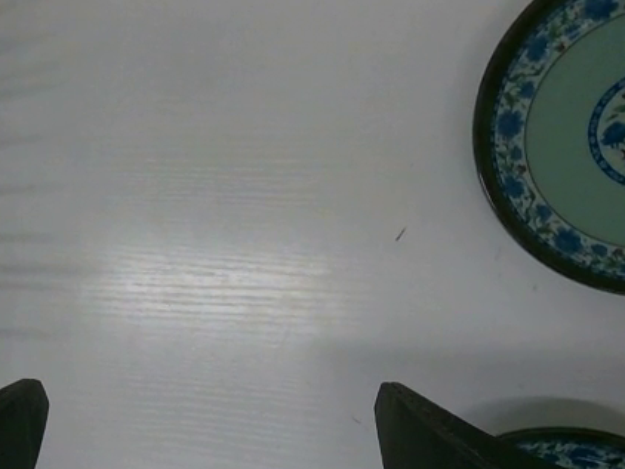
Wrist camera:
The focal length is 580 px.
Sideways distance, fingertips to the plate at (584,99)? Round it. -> 16 cm to the right
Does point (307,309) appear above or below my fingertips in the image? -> above
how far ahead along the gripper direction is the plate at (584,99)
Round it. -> ~16 cm
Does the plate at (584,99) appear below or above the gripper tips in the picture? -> above
